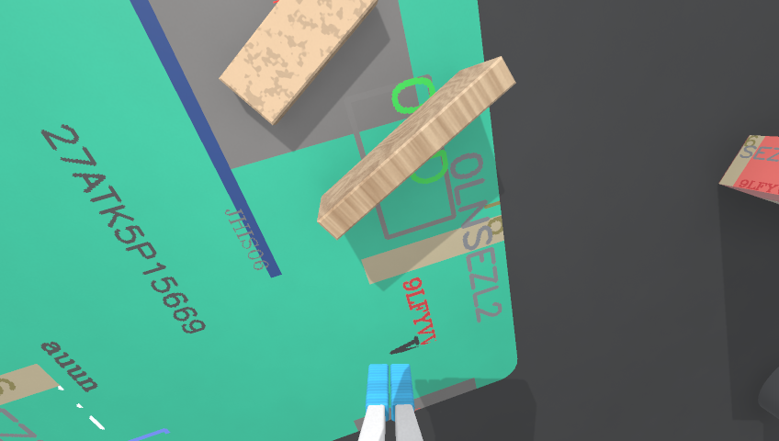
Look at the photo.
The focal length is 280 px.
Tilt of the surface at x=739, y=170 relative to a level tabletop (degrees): 90
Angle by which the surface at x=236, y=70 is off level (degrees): 0
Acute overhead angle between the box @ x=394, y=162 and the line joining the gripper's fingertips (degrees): 40
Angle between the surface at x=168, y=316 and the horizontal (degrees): 0
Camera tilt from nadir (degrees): 23
